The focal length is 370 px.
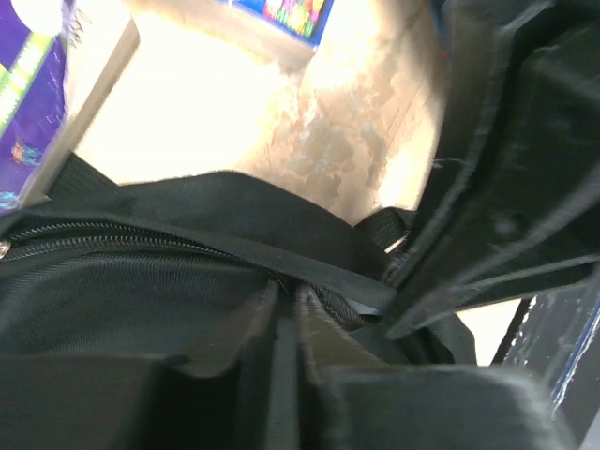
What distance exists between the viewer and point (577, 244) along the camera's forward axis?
11.4cm

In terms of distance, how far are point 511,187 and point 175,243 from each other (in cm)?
14.4

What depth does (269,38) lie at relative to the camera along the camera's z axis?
0.622 feet

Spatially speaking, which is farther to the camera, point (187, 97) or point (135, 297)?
point (187, 97)

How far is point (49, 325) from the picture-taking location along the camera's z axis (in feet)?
0.549

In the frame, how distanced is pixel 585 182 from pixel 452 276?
0.169ft

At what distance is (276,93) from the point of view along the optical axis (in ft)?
0.696

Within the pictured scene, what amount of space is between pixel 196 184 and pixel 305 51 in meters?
0.090

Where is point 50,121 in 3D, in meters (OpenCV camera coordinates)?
(-0.116, -0.048, 0.164)

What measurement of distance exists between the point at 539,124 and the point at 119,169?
0.190 m

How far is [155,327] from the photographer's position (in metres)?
0.179

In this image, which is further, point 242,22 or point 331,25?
point 331,25

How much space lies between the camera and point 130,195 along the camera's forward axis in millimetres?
174

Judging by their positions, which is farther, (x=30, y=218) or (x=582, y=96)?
(x=30, y=218)

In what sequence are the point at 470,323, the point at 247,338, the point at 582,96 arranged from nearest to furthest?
the point at 582,96
the point at 247,338
the point at 470,323

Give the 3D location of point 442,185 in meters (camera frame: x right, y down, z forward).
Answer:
(0.043, -0.013, 0.114)

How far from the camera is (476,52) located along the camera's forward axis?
0.084 metres

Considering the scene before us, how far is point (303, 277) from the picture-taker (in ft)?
0.462

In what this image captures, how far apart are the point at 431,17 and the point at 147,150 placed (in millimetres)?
195

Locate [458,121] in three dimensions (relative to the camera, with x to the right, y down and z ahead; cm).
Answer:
(4.2, -3.0, 10.1)

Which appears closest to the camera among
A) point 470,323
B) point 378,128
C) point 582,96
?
point 582,96

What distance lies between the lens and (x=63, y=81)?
0.163m

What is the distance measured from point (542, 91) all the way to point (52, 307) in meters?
0.200
